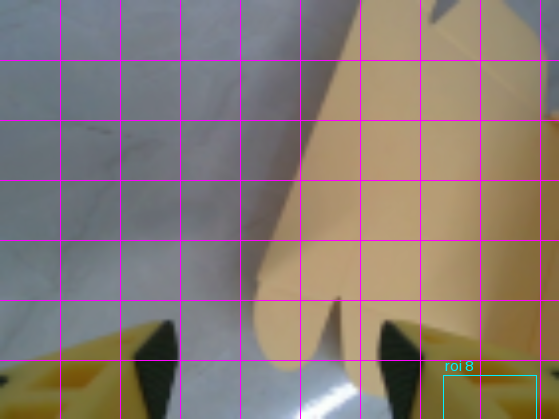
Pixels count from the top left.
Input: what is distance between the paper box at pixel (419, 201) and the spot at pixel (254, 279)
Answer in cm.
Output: It comes to 9.7 centimeters.
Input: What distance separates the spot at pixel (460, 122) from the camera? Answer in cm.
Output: About 19.2 centimeters.
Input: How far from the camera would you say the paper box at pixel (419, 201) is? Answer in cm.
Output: Close to 18.2 centimeters.
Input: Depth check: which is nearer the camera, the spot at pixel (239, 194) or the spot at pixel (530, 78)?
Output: The spot at pixel (239, 194), by the look of it.
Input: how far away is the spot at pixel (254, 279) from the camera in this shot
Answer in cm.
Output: I'd estimate 16.1 centimeters.
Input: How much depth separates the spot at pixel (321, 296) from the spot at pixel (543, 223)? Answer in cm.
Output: Approximately 4.5 centimeters.
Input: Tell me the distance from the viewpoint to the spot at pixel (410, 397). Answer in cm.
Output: 7.4 centimeters or so.
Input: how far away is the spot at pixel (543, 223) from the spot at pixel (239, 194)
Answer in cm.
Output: They're about 18.9 centimeters apart.
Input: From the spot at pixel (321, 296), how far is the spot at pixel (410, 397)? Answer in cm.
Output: About 9.0 centimeters.
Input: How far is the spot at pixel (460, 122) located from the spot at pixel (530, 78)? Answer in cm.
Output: The distance is about 6.4 centimeters.
